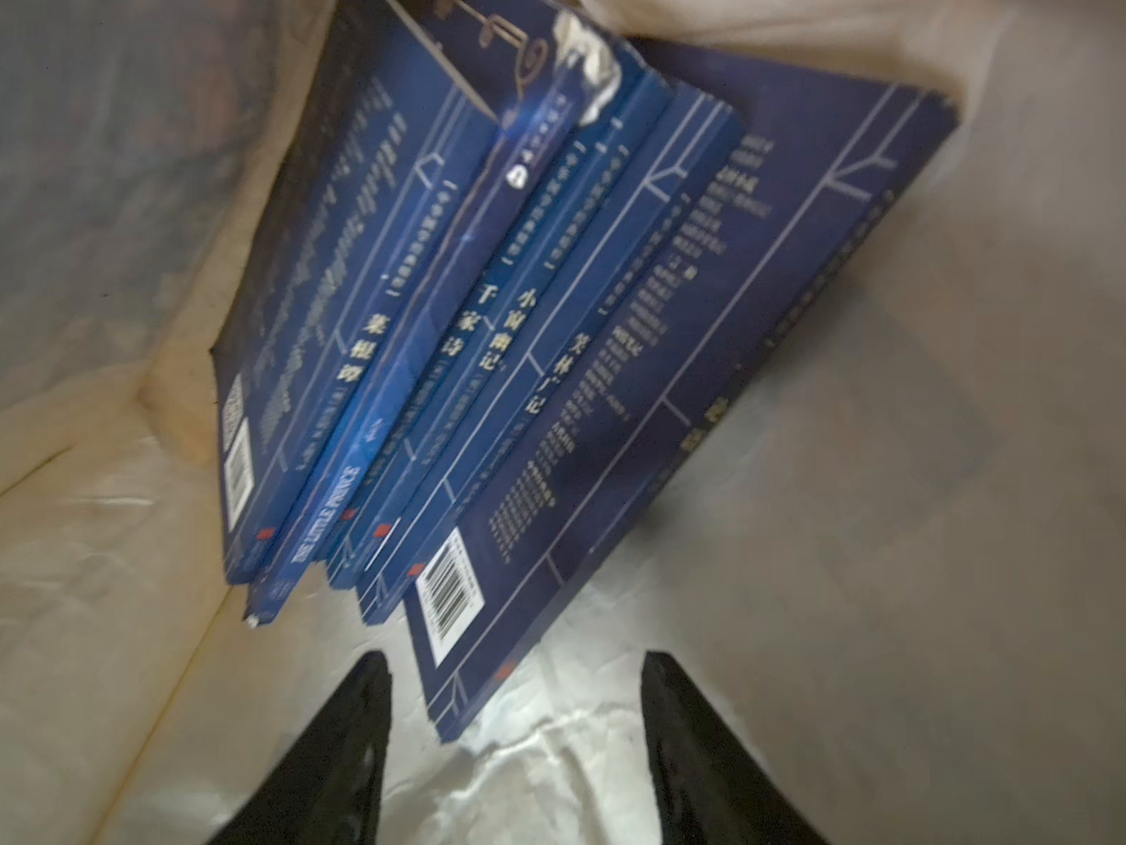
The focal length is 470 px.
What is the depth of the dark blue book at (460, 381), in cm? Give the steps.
Actual span ≈ 18.2 cm
Edge pixels: (339, 587), (646, 67)
Span in pixels = √((646 - 339)² + (587 - 67)²) = 604 px
Distance = focal length · actual span / span in pixels = 470 · 18.2 / 604 = 14.2 cm
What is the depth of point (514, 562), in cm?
13.7
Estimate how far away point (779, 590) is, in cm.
11.1
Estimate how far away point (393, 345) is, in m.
0.137
